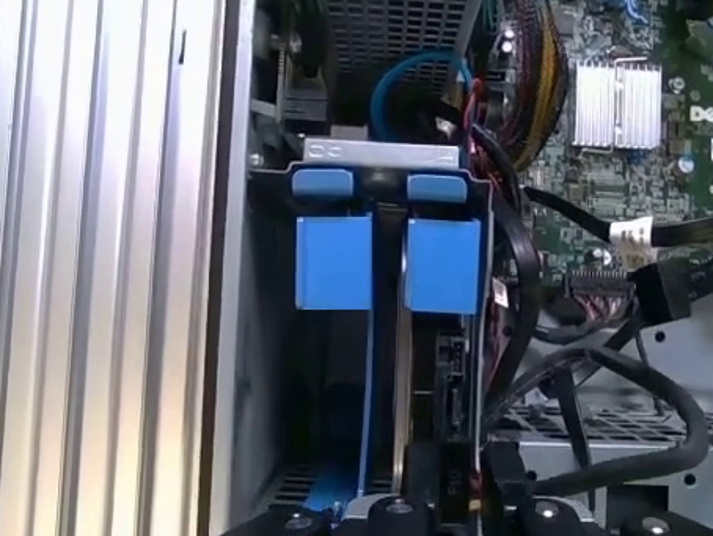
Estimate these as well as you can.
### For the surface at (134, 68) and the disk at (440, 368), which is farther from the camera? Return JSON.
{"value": "surface at (134, 68)"}

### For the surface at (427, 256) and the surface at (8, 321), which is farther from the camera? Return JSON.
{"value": "surface at (8, 321)"}

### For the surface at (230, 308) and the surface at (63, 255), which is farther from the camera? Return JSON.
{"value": "surface at (63, 255)"}

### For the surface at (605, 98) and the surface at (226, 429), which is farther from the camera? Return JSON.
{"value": "surface at (605, 98)"}

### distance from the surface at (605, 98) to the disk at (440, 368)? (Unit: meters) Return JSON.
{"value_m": 0.199}

